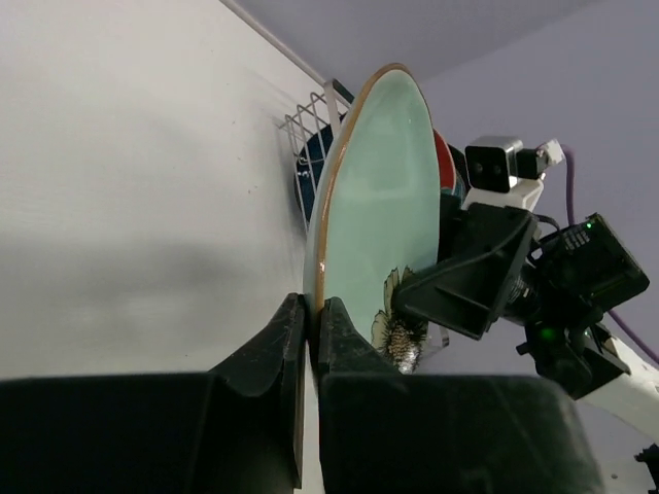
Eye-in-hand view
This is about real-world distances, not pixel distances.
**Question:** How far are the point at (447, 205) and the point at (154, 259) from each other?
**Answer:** 251 millimetres

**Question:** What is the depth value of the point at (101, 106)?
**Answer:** 340 millimetres

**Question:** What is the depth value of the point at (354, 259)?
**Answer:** 183 millimetres

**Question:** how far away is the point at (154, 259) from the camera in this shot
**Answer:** 347 millimetres

